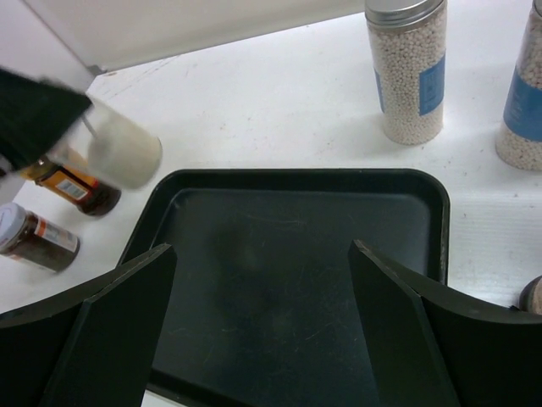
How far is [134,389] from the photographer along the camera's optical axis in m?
0.104

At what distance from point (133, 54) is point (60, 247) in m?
0.495

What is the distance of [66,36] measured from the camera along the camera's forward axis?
2.420 ft

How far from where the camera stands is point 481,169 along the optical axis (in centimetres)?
30.6

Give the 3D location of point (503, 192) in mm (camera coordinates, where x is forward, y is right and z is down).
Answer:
(288, 202, -13)

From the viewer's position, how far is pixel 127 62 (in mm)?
757

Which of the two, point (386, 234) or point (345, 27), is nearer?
point (386, 234)

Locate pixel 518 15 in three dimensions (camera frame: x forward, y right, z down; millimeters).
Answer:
(384, 287, -222)

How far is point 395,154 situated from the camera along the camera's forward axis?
1.146 ft

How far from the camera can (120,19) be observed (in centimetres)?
66.1

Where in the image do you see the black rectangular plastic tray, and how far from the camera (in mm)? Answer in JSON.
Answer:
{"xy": [296, 175], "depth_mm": 359}

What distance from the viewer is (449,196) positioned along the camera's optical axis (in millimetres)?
281

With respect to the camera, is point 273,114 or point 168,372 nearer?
point 168,372

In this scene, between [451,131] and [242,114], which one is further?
[242,114]

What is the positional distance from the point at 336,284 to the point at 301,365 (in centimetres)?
7.5

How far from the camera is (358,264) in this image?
13.2cm

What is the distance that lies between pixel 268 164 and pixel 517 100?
0.252 m

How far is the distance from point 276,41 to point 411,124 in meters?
0.322
